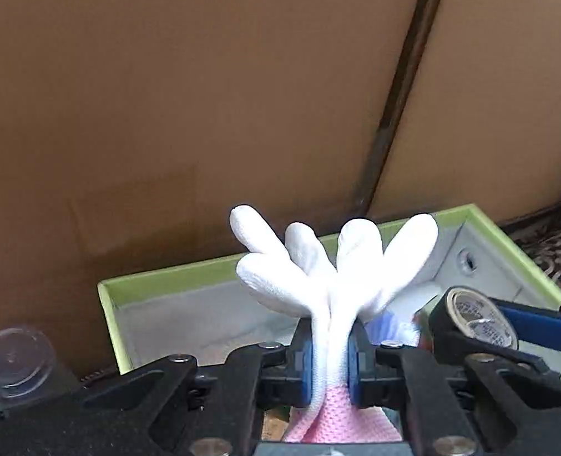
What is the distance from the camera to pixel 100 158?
0.167 metres

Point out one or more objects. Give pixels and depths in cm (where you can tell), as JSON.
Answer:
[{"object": "clear cup", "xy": [16, 363]}, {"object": "open green box", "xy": [160, 282], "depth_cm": 21.0}, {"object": "tall cardboard wall", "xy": [171, 46], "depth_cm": 15.4}, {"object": "pink cuff", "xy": [342, 420]}]

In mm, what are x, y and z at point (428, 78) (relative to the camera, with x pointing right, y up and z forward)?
(88, 92, 228)

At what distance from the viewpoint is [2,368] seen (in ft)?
0.527

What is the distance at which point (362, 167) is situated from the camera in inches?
10.30

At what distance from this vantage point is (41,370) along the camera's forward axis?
177 millimetres

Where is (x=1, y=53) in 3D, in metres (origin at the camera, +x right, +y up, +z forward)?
(-0.105, 0.063, 0.117)

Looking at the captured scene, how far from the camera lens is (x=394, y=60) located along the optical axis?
0.218 meters

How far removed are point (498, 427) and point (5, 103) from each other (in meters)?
0.183

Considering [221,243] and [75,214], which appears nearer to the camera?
[75,214]

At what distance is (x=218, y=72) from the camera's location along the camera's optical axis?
0.565 ft

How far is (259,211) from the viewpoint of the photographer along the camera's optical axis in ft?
0.784

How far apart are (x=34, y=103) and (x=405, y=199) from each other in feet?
0.814

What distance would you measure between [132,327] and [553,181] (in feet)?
1.584

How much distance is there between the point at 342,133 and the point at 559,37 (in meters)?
0.218

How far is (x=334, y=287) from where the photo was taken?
14.8 centimetres

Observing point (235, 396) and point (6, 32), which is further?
point (6, 32)

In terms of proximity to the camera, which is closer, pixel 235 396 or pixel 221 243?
pixel 235 396
